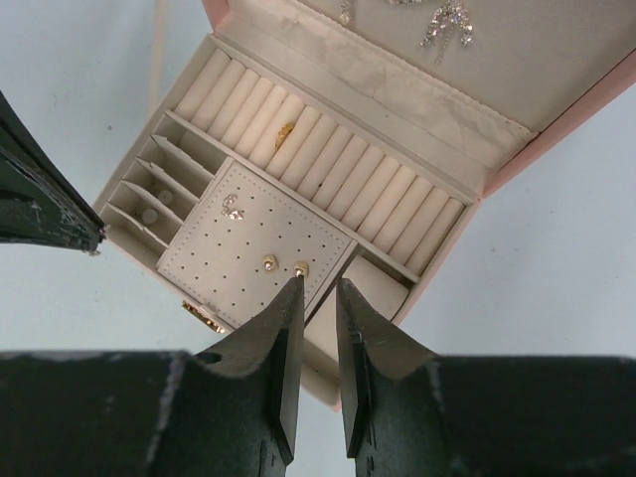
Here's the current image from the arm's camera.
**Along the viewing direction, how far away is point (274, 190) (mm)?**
275 mm.

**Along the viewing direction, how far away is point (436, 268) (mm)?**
258 mm.

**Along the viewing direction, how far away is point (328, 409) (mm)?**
333 mm.

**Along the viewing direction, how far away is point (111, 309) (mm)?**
361 mm.

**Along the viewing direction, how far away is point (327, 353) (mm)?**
268 mm.

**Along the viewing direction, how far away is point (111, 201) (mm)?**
285 mm.

